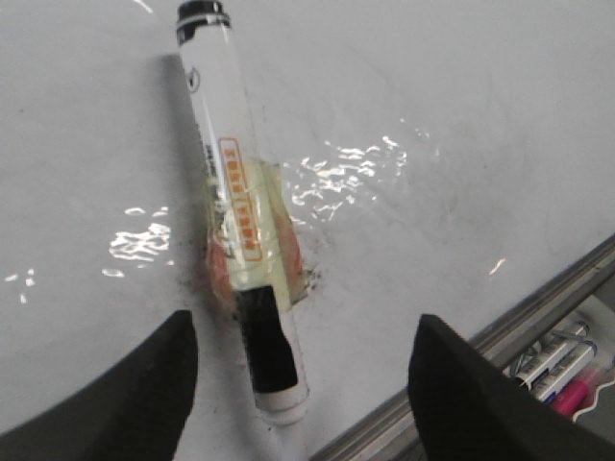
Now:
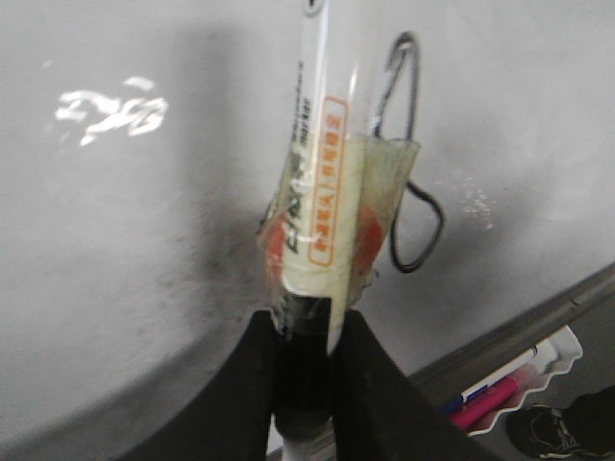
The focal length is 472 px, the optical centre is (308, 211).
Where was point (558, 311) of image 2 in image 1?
[582, 278]
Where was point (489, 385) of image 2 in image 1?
[557, 392]
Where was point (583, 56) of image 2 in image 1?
[519, 42]
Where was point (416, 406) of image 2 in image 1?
on the gripper
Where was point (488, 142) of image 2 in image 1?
[452, 128]
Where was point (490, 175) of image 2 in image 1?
[463, 156]
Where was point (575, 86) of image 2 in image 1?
[520, 69]
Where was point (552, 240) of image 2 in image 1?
[549, 209]
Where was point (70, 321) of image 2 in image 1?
[111, 326]
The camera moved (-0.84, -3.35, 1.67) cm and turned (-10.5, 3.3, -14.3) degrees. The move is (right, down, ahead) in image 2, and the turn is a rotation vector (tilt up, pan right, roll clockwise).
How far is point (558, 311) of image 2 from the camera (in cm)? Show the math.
Match in image 1: (582, 278)
Lens distortion: small
Corrected for the turn = (582, 278) rotated by (10.5, -3.3, 14.3) degrees = (529, 250)
Parallax in y = 250 − 311 = -61 px
Pixels from centre = 250 − 211 = 39 px
Depth = (focal length × move down − pixels from centre × move ahead) ÷ parallax = (472 × (-3.35) − 39 × 1.67) ÷ (-61) = (-1581.2 − 65.13) ÷ (-61) = -1646.33 ÷ (-61) = 27.0 cm
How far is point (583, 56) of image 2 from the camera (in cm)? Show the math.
Match in image 1: (519, 42)
Lens distortion: small
Corrected for the turn = (519, 42) rotated by (10.5, -3.3, 14.3) degrees = (549, 3)
Parallax in y = 3 − 56 = -53 px
Pixels from centre = 3 − 211 = -208 px
Depth = (focal length × move down − pixels from centre × move ahead) ÷ parallax = (472 × (-3.35) − (-208) × 1.67) ÷ (-53) = (-1581.2 − (-347.36)) ÷ (-53) = -1233.84 ÷ (-53) = 23.3 cm
